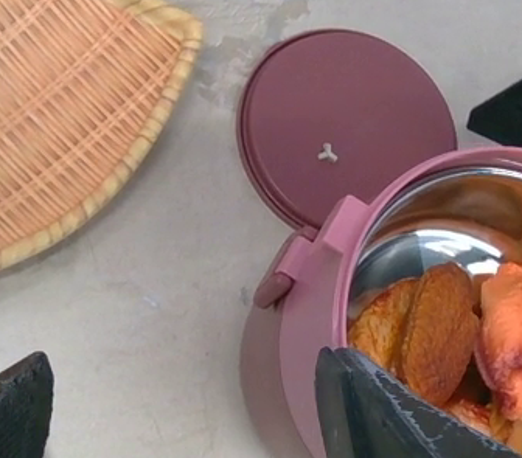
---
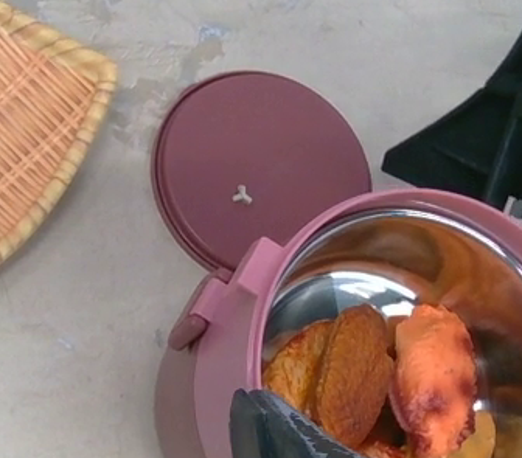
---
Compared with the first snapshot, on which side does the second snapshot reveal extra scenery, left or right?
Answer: right
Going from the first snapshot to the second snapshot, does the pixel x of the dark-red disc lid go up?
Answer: no
